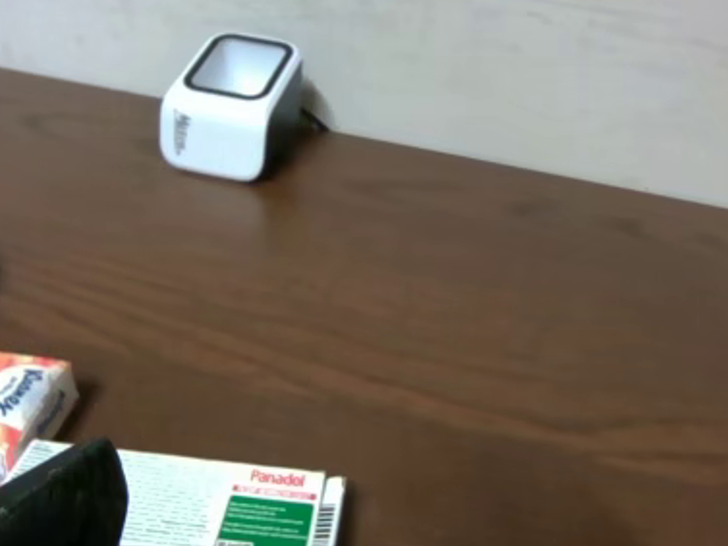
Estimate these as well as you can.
Between the Panadol box @ x=211, y=508 and point x=698, y=136, the lens is nearest to the Panadol box @ x=211, y=508.
The photo places point x=503, y=334 at a depth of 38 centimeters.
The photo places point x=78, y=545 at a depth of 9 centimeters.
The z-distance from the camera to point x=572, y=404 is 33 centimeters.
The depth of point x=406, y=276 minus the depth of point x=151, y=512 comes out to 17 centimeters.
From point x=151, y=512 to the Panadol box @ x=211, y=508 it is 2 centimeters.
The camera sees point x=649, y=8 at a depth of 47 centimeters.
